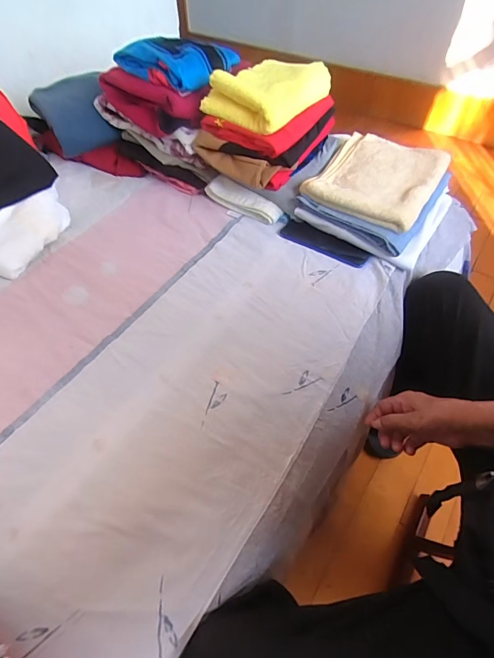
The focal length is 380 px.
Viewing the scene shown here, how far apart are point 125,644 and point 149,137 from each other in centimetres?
79.1

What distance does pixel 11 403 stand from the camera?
0.496 m

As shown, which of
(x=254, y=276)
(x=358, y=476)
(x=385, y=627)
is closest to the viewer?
(x=385, y=627)

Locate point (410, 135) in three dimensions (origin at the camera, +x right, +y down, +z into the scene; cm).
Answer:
(76.9, -91.4, 180.5)

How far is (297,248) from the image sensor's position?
2.206ft

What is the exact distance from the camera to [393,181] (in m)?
0.694

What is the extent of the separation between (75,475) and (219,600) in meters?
0.205

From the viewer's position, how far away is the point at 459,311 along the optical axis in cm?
61.8

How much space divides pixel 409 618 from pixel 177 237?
0.628 m

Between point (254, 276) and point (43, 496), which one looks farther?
point (254, 276)

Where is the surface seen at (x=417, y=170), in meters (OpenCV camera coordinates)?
(0.312, -0.292, 0.704)

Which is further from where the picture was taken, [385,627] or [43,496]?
[43,496]

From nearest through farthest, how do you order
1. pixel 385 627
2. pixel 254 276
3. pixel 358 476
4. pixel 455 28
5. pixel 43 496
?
pixel 385 627 → pixel 43 496 → pixel 254 276 → pixel 358 476 → pixel 455 28

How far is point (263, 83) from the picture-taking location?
0.682 metres

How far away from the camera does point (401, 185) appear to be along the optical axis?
2.239 ft

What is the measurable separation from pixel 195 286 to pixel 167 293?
0.151 ft

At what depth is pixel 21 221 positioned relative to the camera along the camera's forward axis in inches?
25.50

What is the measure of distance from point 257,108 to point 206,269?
0.936ft

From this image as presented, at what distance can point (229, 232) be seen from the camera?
27.64 inches

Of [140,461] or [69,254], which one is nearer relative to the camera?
[140,461]

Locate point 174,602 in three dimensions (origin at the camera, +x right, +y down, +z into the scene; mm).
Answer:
(-72, 272, 381)

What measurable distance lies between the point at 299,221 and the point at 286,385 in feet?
1.100

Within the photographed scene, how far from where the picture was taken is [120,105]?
751 mm
